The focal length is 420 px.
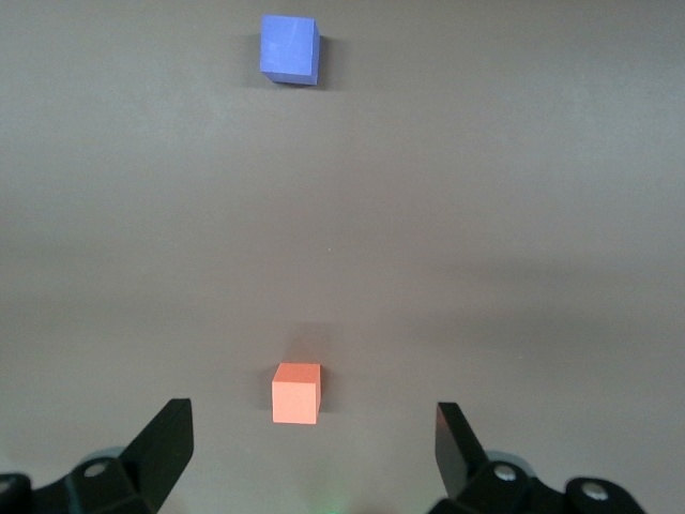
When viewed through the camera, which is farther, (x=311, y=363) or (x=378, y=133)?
(x=311, y=363)

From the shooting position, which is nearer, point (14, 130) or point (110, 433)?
point (14, 130)

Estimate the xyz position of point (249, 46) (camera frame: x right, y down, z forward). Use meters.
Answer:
(-0.122, -0.271, 0.526)

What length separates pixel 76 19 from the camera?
527mm

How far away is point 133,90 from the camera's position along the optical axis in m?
0.544

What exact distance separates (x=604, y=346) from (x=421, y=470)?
1.102 feet

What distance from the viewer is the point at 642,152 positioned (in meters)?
0.534

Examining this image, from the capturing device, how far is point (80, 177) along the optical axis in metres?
0.572

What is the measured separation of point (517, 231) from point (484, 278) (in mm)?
78

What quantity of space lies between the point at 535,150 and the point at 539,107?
0.053m

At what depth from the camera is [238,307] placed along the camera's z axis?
1.990 ft

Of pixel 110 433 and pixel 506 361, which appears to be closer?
pixel 506 361

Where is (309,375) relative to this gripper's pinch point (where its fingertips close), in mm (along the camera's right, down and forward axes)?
(-40, 108, 432)

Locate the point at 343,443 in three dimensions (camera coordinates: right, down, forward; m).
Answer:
(-0.003, 0.292, 0.651)

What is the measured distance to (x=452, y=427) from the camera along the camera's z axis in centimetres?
13.1

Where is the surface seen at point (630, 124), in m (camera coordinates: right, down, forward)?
(0.367, -0.172, 0.527)

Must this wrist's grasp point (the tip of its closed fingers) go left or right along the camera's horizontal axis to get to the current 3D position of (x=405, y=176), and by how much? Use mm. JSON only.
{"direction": "right", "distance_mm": 91}

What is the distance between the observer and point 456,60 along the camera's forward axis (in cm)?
51.9

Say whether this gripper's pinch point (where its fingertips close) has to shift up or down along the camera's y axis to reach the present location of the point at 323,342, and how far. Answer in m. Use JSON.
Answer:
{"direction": "down", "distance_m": 0.064}

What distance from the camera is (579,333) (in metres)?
0.593

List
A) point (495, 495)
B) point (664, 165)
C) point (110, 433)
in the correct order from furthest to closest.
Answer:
point (110, 433)
point (664, 165)
point (495, 495)

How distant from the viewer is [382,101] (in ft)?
1.752

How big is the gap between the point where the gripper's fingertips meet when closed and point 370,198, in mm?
425

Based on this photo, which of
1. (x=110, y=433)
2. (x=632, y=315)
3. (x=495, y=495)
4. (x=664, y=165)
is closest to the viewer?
(x=495, y=495)

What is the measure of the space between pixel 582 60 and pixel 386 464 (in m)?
0.636

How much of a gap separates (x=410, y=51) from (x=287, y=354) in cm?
45.0

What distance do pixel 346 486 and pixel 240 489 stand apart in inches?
6.93
